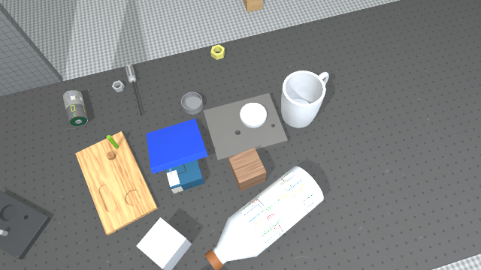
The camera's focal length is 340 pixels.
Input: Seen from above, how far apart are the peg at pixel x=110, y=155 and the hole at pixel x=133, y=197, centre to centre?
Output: Approximately 8.8 centimeters.
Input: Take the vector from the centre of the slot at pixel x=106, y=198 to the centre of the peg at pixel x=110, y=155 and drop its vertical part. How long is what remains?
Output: Approximately 7.5 centimeters.
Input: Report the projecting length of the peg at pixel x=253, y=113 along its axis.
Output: Approximately 0.8 centimeters.
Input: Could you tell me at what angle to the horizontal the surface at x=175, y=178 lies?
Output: Approximately 0°.
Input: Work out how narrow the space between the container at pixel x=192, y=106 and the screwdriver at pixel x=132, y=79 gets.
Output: Approximately 7.6 centimeters.
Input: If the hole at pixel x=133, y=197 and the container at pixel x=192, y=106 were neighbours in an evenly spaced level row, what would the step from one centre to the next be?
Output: Approximately 20.3 centimeters.
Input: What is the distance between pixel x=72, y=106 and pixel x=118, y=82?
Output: Approximately 9.7 centimeters.
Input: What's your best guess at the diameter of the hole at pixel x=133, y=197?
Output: Approximately 2.7 centimeters.
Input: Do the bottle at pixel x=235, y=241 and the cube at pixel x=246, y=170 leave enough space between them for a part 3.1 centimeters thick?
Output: Nope.
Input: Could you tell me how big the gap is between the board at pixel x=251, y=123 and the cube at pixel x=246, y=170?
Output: Approximately 0.8 centimeters.
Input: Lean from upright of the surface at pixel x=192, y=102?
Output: Approximately 90°.
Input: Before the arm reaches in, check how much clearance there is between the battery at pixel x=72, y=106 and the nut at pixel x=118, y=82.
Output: Approximately 5.7 centimeters.
